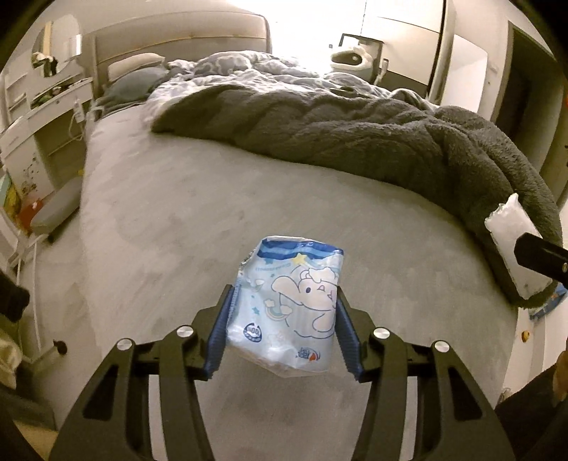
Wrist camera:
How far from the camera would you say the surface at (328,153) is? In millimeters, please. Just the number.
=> 289
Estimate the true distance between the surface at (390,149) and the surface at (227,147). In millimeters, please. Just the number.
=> 258
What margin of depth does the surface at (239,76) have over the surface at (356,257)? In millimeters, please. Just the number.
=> 614
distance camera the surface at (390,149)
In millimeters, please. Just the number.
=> 258
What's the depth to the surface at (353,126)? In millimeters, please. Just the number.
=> 285
